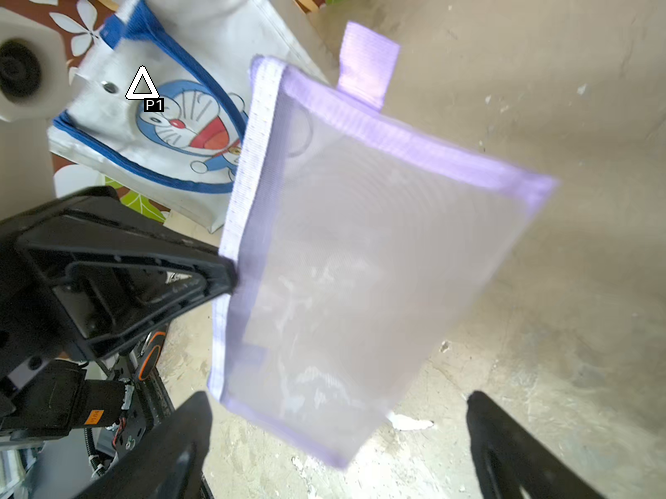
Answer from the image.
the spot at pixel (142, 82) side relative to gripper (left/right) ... Left
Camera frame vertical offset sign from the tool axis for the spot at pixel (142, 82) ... Up
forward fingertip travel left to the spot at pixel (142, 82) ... 253 mm
